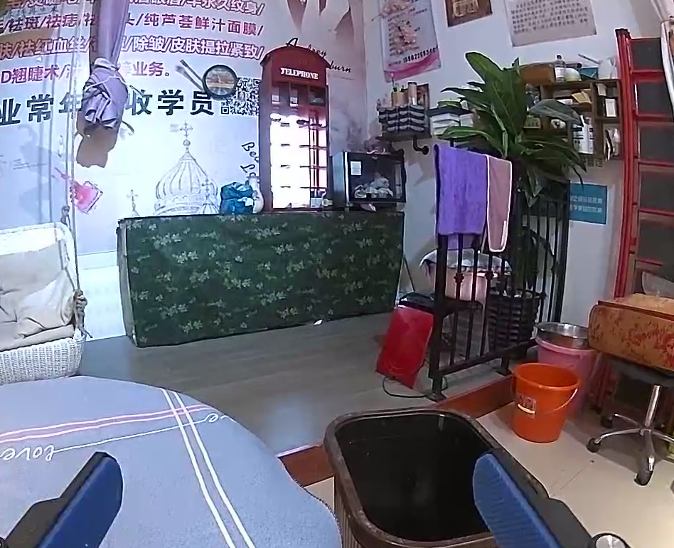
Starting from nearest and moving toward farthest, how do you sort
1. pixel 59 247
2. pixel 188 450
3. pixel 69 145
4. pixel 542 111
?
pixel 188 450
pixel 59 247
pixel 542 111
pixel 69 145

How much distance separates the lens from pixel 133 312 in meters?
2.307

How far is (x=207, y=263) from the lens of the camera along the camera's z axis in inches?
98.43

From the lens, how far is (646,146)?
1.607 metres

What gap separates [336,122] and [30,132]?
2253 millimetres

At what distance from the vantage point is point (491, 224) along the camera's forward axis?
5.752 feet

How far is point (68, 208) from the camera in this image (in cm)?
188.0

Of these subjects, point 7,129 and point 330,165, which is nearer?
point 7,129

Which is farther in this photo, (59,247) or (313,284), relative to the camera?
(313,284)

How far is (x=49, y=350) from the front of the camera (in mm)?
1305

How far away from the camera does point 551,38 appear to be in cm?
207.7

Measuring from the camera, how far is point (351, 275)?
304.9 centimetres

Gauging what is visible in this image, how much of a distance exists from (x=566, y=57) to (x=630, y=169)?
802 mm

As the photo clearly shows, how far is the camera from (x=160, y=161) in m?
2.695

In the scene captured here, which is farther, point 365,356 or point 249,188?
point 249,188

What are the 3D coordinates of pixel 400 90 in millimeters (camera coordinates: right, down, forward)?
(496, -1410, 3127)

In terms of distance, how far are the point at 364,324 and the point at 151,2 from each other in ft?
8.982

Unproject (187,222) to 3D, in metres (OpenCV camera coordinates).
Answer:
(-0.855, -0.314, 2.429)

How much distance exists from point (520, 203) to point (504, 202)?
0.195m

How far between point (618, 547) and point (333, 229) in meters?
2.915

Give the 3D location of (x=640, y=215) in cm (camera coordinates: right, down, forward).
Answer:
(140.9, -32.2, 167.3)

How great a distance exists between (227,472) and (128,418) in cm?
19.8

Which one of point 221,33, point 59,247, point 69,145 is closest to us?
point 59,247
